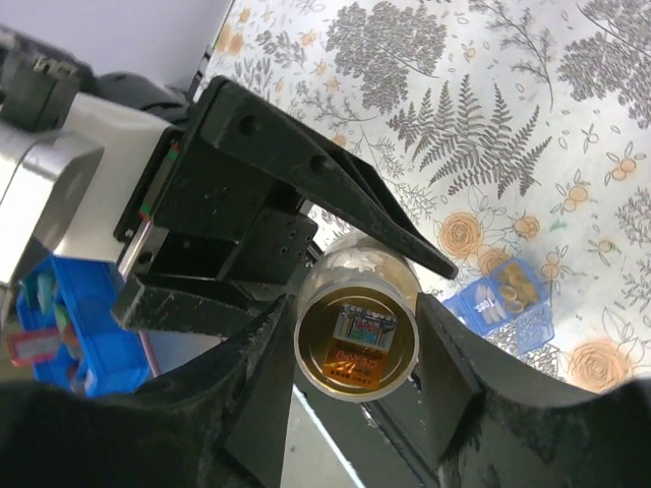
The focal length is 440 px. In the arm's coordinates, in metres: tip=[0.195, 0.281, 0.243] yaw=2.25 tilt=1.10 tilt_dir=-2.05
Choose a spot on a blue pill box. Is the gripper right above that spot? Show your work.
Blue pill box: at (502, 300)
Where the gripper would land: (552, 291)
Gap right in the picture ≈ -0.030 m
Gap up in the picture ≈ -0.007 m
Picture right, in the arm's axes = (cos(yaw), sin(yaw)) = (cos(2.25), sin(2.25)) = (-0.628, 0.778)
Picture up, in the arm's axes = (-sin(yaw), cos(yaw)) = (-0.778, -0.628)
Move = gap right × picture right + gap up × picture up = -0.030 × (-0.628, 0.778) + (-0.007) × (-0.778, -0.628) = (0.024, -0.019) m
New position = tip + move = (0.195, 0.281) + (0.024, -0.019) = (0.219, 0.262) m
Distance to move = √(0.024² + (-0.019)²) = 0.031 m
Lined up (within 0.02 m)? 0.031 ≥ 0.02, so no
